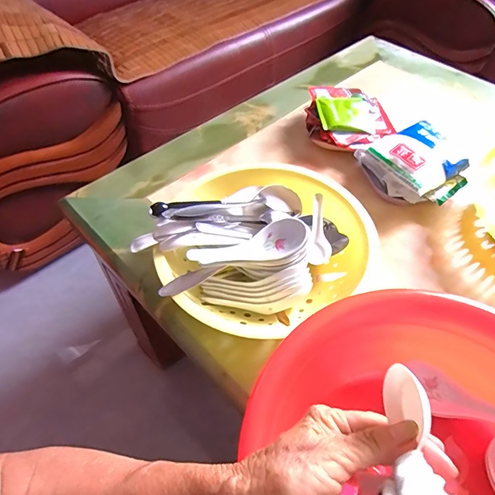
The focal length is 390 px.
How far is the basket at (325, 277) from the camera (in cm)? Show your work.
Opposite edges: (152, 250), (377, 250)
Actual size ~ 27.7 cm
Apparent size = 377 - 152 = 225 px
Depth = focal length * actual size / apparent size = 390 * 27.7 / 225 = 48.0 cm
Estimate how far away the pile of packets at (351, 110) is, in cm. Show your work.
Opposite edges: (306, 127), (394, 127)
Actual size ~ 14.7 cm
Apparent size = 394 - 306 = 88 px
Depth = focal length * actual size / apparent size = 390 * 14.7 / 88 = 65.1 cm
